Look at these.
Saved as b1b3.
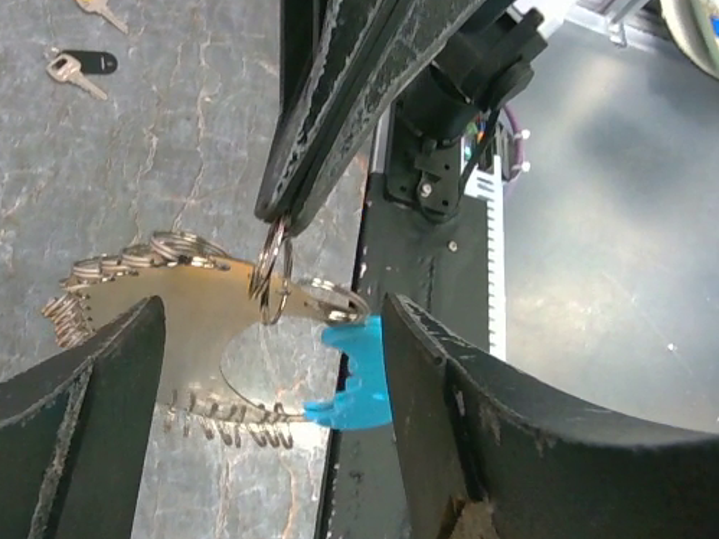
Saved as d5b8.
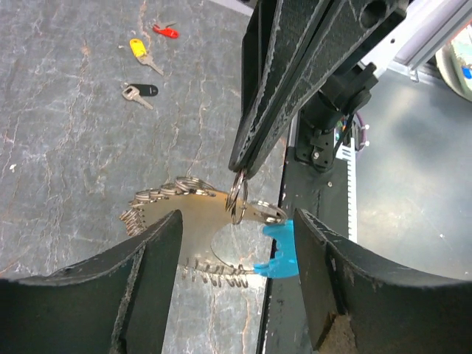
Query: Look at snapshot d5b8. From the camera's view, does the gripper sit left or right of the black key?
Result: right
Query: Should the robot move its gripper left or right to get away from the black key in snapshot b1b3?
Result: right
